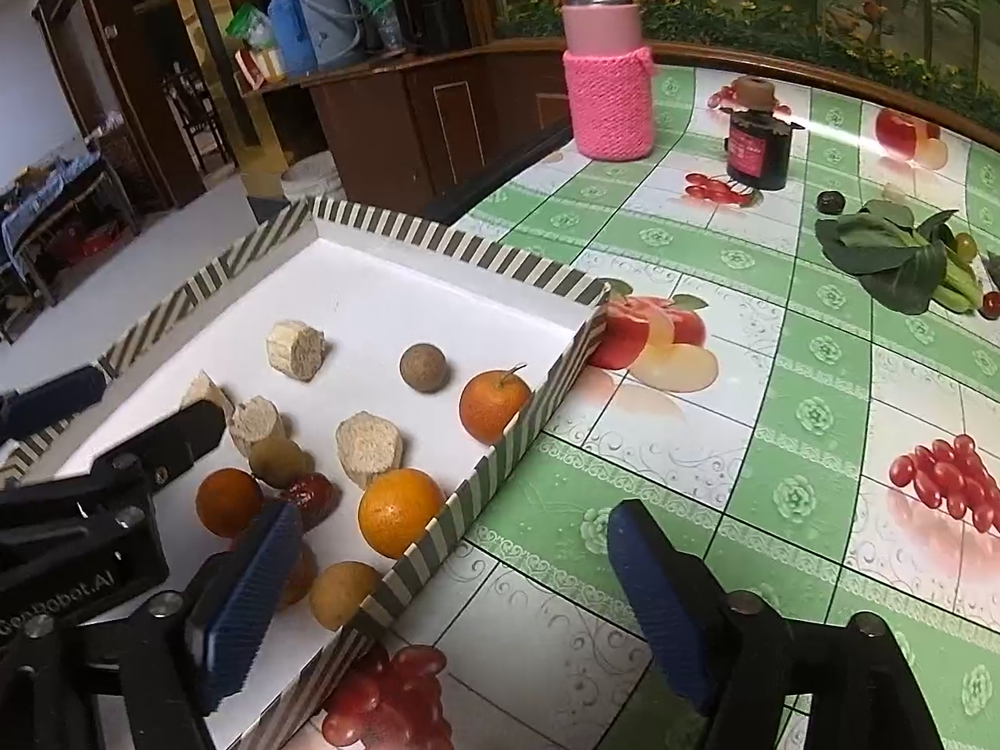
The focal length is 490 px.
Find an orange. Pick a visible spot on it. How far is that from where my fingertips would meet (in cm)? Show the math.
Where the fingertips would meet: pixel (456, 508), depth ≈ 12.9 cm
Orange: pixel (397, 507), depth ≈ 16.2 cm
Ahead = object depth − fingertip depth = 16.2 − 12.9 = 3.3 cm
Right of the fingertips ≈ -2.0 cm
Down from the fingertips ≈ 0.9 cm
Total distance = √(ahead² + right² + down²) = √(3.3² + (-2.0)² + 0.9²) = 4.0 cm
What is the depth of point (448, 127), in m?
1.31
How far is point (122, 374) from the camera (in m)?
0.25
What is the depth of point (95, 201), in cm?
295.2
